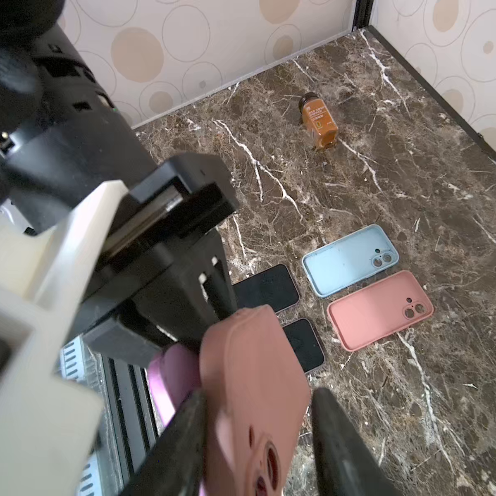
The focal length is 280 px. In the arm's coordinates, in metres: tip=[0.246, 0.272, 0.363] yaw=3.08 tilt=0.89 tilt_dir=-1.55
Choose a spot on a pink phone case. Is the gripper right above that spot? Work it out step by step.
Pink phone case: pixel (249, 387)
Spot straight below the gripper: (257, 402)
Gap right in the picture ≈ -0.003 m
Gap up in the picture ≈ 0.005 m
Picture right, in the arm's axes = (cos(yaw), sin(yaw)) = (cos(3.08), sin(3.08)) = (-0.998, 0.062)
Picture up, in the arm's axes = (-sin(yaw), cos(yaw)) = (-0.062, -0.998)
Move = gap right × picture right + gap up × picture up = -0.003 × (-0.998, 0.062) + 0.005 × (-0.062, -0.998) = (0.003, -0.005) m
Target = tip + move = (0.246, 0.272) + (0.003, -0.005) = (0.249, 0.267) m
Distance to move = √(0.003² + (-0.005)²) = 0.006 m
Lined up (within 0.02 m)? 0.006 < 0.02, so yes
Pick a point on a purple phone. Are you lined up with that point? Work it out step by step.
Purple phone: pixel (172, 373)
Spot straight below the gripper: (257, 402)
Gap right in the picture ≈ -0.033 m
Gap up in the picture ≈ 0.009 m
Picture right, in the arm's axes = (cos(yaw), sin(yaw)) = (cos(3.08), sin(3.08)) = (-0.998, 0.062)
Picture up, in the arm's axes = (-sin(yaw), cos(yaw)) = (-0.062, -0.998)
Move = gap right × picture right + gap up × picture up = -0.033 × (-0.998, 0.062) + 0.009 × (-0.062, -0.998) = (0.032, -0.011) m
Target = tip + move = (0.246, 0.272) + (0.032, -0.011) = (0.278, 0.261) m
Distance to move = √(0.032² + (-0.011)²) = 0.034 m
Lined up (within 0.02 m)? 0.034 ≥ 0.02, so no
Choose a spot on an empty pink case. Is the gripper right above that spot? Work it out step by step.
Empty pink case: pixel (380, 309)
Spot straight below the gripper: (257, 402)
Gap right in the picture ≈ 0.158 m
Gap up in the picture ≈ 0.095 m
Picture right, in the arm's axes = (cos(yaw), sin(yaw)) = (cos(3.08), sin(3.08)) = (-0.998, 0.062)
Picture up, in the arm's axes = (-sin(yaw), cos(yaw)) = (-0.062, -0.998)
Move = gap right × picture right + gap up × picture up = 0.158 × (-0.998, 0.062) + 0.095 × (-0.062, -0.998) = (-0.164, -0.085) m
Target = tip + move = (0.246, 0.272) + (-0.164, -0.085) = (0.082, 0.187) m
Distance to move = √((-0.164)² + (-0.085)²) = 0.185 m
Lined up (within 0.02 m)? 0.185 ≥ 0.02, so no
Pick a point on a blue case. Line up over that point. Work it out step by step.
Blue case: pixel (349, 259)
Spot straight below the gripper: (257, 402)
Gap right in the picture ≈ 0.123 m
Gap up in the picture ≈ 0.175 m
Picture right, in the arm's axes = (cos(yaw), sin(yaw)) = (cos(3.08), sin(3.08)) = (-0.998, 0.062)
Picture up, in the arm's axes = (-sin(yaw), cos(yaw)) = (-0.062, -0.998)
Move = gap right × picture right + gap up × picture up = 0.123 × (-0.998, 0.062) + 0.175 × (-0.062, -0.998) = (-0.134, -0.167) m
Target = tip + move = (0.246, 0.272) + (-0.134, -0.167) = (0.112, 0.105) m
Distance to move = √((-0.134)² + (-0.167)²) = 0.214 m
Lined up already (within 0.02 m)? 0.214 ≥ 0.02, so no
